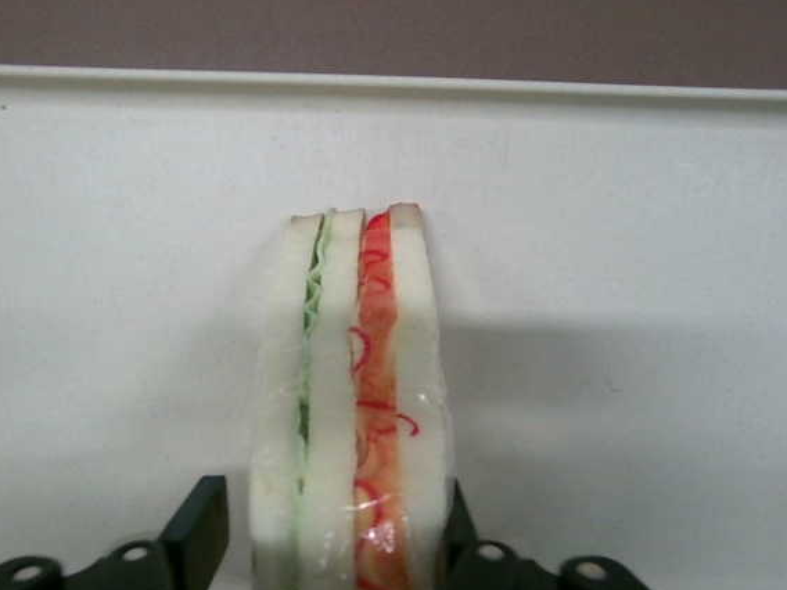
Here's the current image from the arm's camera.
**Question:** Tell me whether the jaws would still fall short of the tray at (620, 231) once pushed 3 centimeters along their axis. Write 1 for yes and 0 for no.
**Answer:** 1

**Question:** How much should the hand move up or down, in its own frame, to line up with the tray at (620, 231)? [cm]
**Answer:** up: 8.0 centimeters

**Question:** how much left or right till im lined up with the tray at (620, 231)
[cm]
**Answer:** right: 10.4 centimeters

